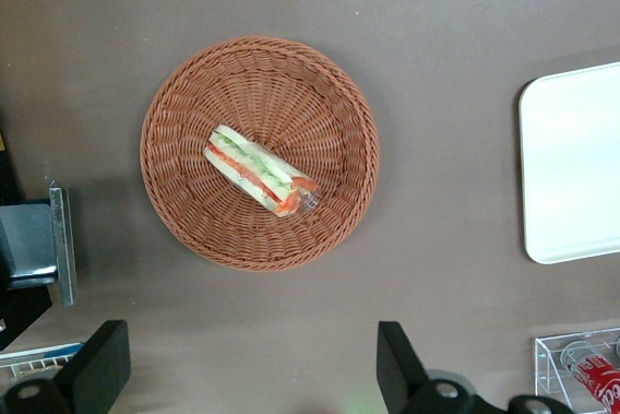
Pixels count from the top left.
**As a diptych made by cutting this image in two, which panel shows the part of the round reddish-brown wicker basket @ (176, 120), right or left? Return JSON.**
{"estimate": "left"}

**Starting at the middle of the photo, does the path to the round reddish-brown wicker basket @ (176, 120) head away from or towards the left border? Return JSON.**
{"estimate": "towards"}

